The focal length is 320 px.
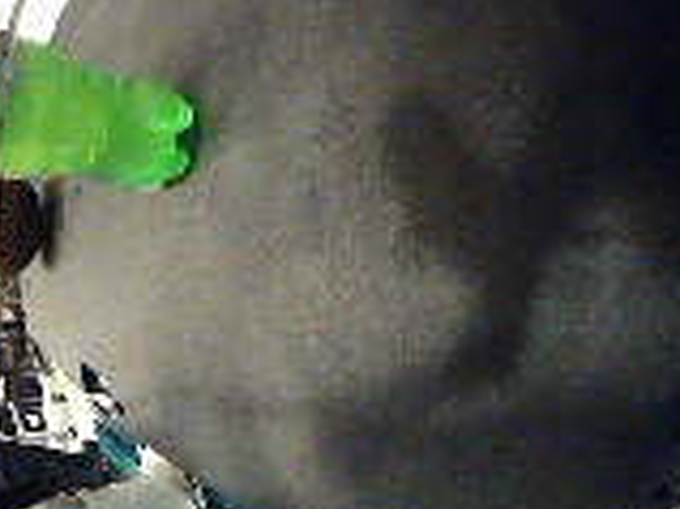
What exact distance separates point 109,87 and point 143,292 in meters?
0.153

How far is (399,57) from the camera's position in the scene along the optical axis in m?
0.117

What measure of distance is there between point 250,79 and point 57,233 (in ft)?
1.365

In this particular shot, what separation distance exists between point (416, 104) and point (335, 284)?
0.079 m

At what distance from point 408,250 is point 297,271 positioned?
51 millimetres

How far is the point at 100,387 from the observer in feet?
1.132

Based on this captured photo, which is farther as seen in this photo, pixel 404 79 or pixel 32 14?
pixel 32 14

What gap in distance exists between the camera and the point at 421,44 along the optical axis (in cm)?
11.2

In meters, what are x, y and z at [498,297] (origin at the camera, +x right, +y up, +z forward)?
(0.052, -0.017, 0.111)

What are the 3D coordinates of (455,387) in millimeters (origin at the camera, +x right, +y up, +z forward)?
(42, -50, 121)

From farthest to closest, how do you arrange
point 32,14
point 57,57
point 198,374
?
1. point 32,14
2. point 198,374
3. point 57,57

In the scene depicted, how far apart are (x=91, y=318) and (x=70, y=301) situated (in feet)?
0.283

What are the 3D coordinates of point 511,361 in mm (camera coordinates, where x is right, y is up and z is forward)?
(57, -40, 111)

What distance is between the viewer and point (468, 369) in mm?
118

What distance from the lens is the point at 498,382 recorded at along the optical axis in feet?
0.371

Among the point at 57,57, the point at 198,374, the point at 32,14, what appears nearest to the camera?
the point at 57,57

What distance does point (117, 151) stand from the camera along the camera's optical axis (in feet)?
0.446

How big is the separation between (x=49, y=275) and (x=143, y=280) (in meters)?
0.353

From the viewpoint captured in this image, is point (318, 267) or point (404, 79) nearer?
point (404, 79)

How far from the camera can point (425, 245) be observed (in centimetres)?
12.2

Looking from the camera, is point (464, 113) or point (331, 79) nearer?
point (464, 113)

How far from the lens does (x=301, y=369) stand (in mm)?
154

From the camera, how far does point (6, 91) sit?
7.7 centimetres
